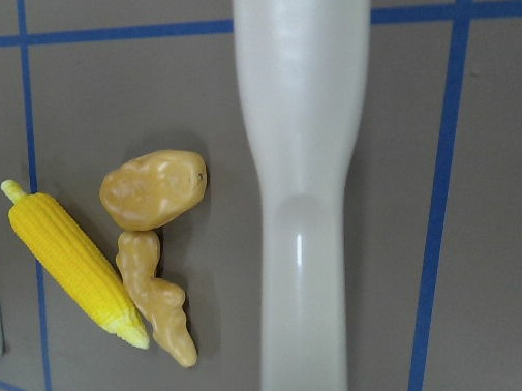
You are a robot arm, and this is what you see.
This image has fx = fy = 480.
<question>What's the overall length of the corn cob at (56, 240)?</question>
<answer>The length of the corn cob at (56, 240) is about 21.5 cm.</answer>
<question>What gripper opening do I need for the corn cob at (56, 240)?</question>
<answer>Edge to edge, the corn cob at (56, 240) spans 4.6 cm.</answer>
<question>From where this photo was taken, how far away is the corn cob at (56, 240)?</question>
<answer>Measured from the camera, the corn cob at (56, 240) is 43.9 cm away.</answer>
